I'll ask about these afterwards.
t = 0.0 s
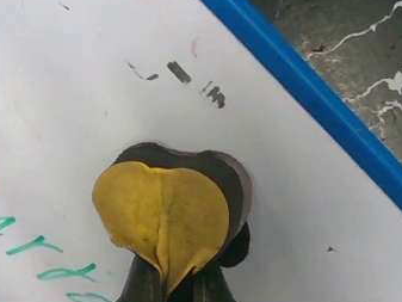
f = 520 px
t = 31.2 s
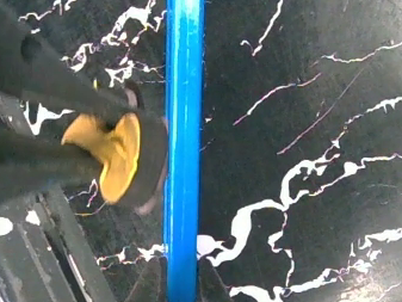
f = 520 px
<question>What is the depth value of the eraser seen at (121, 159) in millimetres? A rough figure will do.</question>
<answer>That's 191 mm.</answer>
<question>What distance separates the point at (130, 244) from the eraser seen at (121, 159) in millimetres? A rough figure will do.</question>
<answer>Just about 152 mm.</answer>
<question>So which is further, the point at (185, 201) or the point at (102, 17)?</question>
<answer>That would be the point at (102, 17).</answer>
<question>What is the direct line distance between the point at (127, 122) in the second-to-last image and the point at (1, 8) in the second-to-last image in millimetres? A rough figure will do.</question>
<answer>Roughly 42 mm in a straight line.</answer>
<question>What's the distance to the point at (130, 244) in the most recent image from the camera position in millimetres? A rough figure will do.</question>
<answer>331 mm from the camera.</answer>
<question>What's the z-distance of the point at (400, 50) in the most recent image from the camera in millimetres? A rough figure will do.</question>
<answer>Depth: 258 mm.</answer>
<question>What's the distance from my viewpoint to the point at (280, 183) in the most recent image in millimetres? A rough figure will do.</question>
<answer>Roughly 288 mm from the viewpoint.</answer>
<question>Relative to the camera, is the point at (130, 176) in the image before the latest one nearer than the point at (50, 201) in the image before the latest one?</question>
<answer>Yes</answer>
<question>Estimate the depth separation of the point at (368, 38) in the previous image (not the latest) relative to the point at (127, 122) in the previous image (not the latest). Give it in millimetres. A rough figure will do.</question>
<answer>Roughly 126 mm.</answer>
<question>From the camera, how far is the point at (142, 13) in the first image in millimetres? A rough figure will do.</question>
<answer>Roughly 117 mm.</answer>
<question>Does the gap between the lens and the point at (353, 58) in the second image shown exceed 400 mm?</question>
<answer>No</answer>
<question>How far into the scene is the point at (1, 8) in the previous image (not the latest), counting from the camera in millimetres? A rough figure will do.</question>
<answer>The camera is 133 mm from the point at (1, 8) in the previous image (not the latest).</answer>
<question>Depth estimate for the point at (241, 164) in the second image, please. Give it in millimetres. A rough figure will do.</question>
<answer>Approximately 295 mm.</answer>
